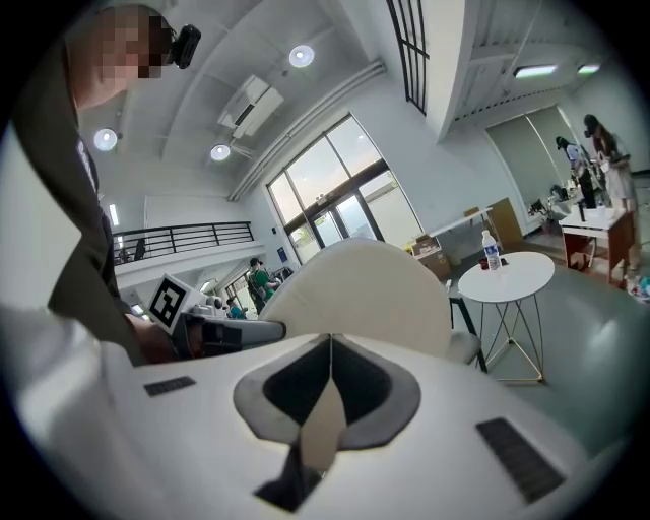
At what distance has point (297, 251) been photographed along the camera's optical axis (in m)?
4.550

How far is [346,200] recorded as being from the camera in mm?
3677

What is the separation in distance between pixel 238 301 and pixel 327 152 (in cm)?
577.7

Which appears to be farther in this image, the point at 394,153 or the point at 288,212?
the point at 288,212

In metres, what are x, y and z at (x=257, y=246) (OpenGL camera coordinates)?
(-2.309, 0.463, -4.665)

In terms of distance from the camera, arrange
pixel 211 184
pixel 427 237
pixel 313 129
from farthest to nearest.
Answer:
pixel 211 184
pixel 313 129
pixel 427 237

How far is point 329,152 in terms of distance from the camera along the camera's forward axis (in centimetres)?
357.1

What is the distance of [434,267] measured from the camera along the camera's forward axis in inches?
88.96

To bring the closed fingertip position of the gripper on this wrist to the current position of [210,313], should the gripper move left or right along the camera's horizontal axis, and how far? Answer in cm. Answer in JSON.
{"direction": "left", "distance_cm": 15.7}

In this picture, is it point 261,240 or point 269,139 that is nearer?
point 269,139

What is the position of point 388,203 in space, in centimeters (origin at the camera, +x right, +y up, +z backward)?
(135.3, 130.7, -327.3)

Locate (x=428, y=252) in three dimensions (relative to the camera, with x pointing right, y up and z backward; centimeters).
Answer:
(170.3, 14.3, -238.7)

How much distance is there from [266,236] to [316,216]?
1760 millimetres

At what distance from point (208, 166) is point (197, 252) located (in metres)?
2.774

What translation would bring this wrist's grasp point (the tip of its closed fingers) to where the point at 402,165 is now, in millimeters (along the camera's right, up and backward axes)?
(1532, 2045, -2614)

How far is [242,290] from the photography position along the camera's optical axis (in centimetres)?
521.8

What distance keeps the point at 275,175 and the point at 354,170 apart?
250.3 centimetres

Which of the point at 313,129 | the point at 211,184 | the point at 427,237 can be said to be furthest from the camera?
the point at 211,184

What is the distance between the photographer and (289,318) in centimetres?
19.3

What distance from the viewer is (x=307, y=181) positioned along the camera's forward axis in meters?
3.995

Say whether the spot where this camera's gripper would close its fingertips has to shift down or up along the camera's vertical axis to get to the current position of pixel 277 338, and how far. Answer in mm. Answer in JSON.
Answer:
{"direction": "down", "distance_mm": 42}

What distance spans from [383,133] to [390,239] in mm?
2422

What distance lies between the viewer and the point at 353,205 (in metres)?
3.622

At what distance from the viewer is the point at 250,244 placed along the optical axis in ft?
14.613

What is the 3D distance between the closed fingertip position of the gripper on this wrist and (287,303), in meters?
0.103

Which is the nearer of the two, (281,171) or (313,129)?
(313,129)

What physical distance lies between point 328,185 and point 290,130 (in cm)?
181.0
